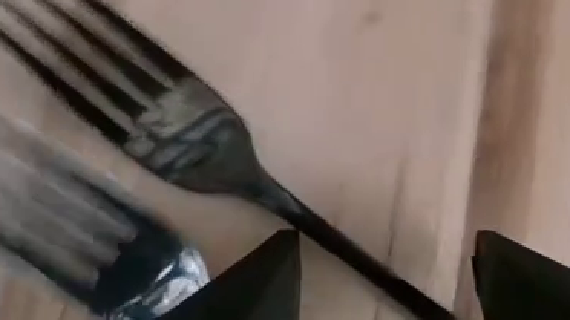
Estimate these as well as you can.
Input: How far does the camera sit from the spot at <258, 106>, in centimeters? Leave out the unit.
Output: 11.6
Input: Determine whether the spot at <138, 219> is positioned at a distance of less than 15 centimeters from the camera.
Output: yes
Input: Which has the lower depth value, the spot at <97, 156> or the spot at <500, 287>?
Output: spot at <500, 287>
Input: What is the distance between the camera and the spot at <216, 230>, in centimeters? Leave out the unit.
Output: 11.1
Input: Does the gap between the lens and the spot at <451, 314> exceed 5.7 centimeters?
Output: yes
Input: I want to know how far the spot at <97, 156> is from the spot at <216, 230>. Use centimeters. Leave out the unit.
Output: 3.0
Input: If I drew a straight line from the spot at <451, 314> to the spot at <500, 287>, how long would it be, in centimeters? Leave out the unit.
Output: 2.7
